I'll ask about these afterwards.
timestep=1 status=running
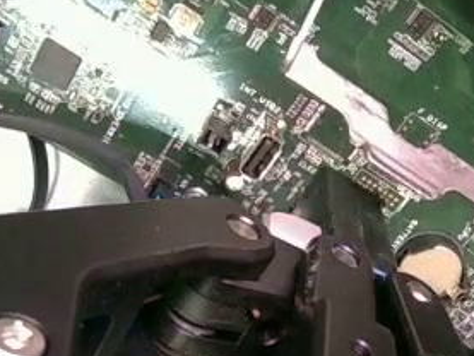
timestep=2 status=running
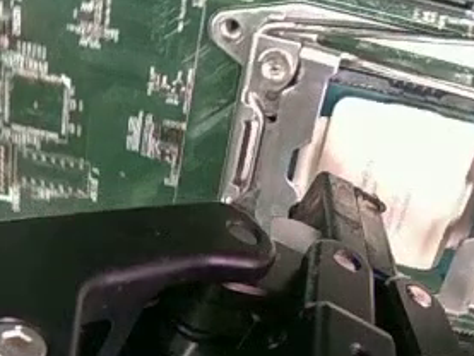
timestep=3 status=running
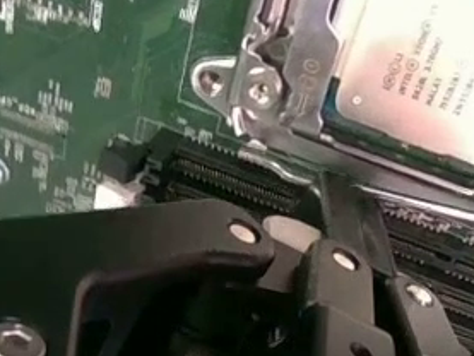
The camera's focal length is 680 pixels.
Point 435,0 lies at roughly 129 millimeters from the camera.
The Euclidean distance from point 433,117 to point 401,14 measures 22 millimeters.
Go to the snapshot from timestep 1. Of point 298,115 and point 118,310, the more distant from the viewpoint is point 298,115.
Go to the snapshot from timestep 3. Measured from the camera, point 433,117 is 139 millimeters away.
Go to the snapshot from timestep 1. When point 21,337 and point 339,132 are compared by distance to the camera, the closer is point 21,337.
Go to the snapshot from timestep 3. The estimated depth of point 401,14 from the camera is 133 millimeters.
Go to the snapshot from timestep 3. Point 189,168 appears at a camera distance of 165 millimeters.
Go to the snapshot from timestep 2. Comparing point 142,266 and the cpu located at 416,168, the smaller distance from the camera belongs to point 142,266.
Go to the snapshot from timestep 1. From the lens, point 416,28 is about 179 millimeters away.
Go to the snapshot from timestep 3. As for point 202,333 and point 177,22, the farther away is point 177,22.
